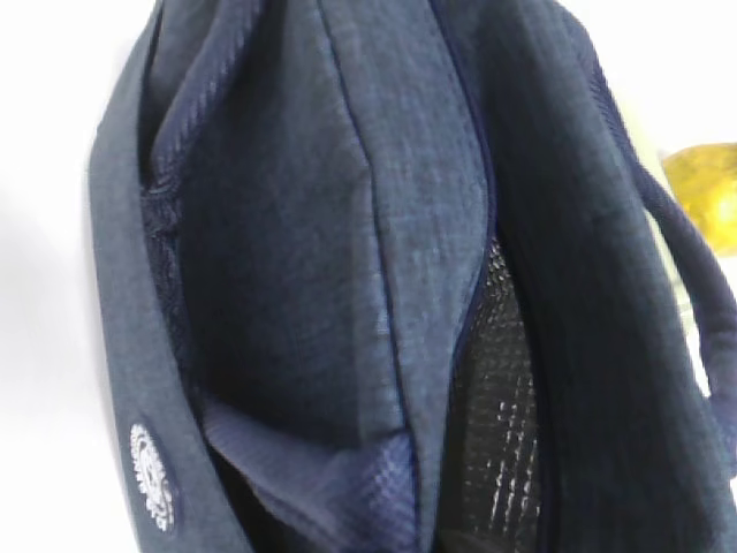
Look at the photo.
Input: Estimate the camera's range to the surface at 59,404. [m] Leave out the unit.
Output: 0.259
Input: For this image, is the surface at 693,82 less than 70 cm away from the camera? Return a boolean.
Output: true
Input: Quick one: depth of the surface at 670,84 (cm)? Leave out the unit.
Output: 44.0
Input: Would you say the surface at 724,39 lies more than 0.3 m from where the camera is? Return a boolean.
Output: true
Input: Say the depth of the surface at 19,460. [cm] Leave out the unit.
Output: 24.8
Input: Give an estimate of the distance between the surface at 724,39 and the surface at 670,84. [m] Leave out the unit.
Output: 0.088
